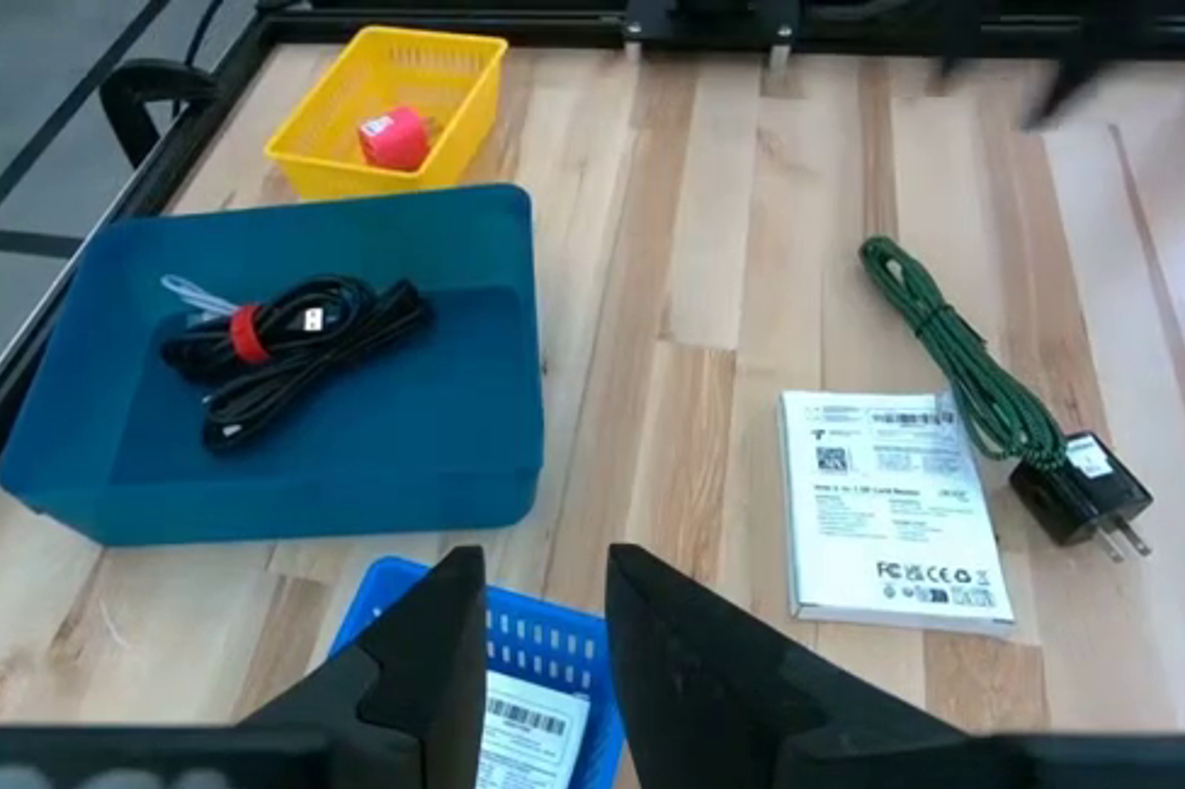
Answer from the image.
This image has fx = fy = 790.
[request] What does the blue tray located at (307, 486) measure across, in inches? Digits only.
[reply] 10.4
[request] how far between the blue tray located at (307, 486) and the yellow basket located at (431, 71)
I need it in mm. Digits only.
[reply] 375
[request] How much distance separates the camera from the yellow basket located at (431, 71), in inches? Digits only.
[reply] 22.8
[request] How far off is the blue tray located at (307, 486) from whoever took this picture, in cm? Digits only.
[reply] 35.3
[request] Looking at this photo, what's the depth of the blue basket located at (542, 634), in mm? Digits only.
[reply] 311
